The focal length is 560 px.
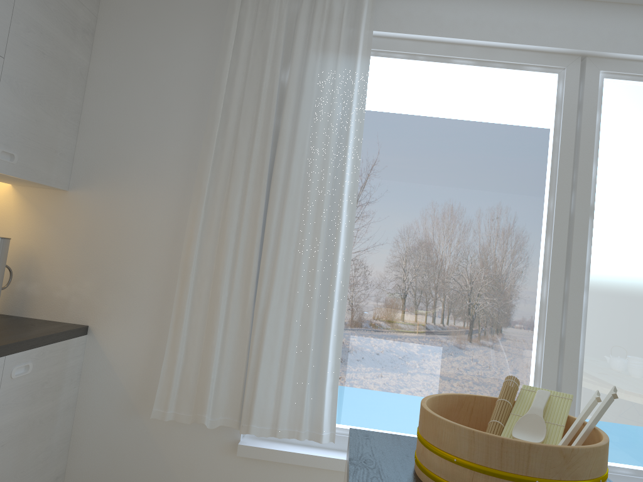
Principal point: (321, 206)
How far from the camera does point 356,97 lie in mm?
2531

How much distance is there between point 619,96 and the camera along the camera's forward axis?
8.53 ft

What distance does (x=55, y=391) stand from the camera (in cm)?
230

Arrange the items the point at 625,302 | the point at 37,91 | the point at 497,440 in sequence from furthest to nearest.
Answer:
1. the point at 625,302
2. the point at 37,91
3. the point at 497,440

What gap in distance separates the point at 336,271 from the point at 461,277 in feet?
1.96

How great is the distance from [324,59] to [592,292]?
1.61 m

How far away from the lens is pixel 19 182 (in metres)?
2.46

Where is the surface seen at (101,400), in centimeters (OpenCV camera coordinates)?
(-99, 87, 249)

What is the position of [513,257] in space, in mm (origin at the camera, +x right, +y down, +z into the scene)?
(881, 234, 2551)

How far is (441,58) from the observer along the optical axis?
2653 millimetres

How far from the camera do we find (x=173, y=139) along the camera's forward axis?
2603 millimetres

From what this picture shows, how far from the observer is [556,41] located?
8.37 ft

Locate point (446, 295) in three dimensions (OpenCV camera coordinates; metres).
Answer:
(0.57, 0.41, 2.55)

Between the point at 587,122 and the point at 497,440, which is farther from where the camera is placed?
the point at 587,122

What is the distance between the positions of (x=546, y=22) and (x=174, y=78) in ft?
5.76

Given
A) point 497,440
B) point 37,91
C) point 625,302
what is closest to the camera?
point 497,440

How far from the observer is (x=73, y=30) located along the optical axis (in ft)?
8.19

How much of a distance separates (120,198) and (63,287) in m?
0.48

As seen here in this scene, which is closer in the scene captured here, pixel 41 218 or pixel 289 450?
pixel 289 450

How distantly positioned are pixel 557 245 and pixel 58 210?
2.31 meters

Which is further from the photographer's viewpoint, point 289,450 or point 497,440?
point 289,450

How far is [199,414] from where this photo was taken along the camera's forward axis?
234 cm

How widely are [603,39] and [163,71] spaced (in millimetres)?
2047
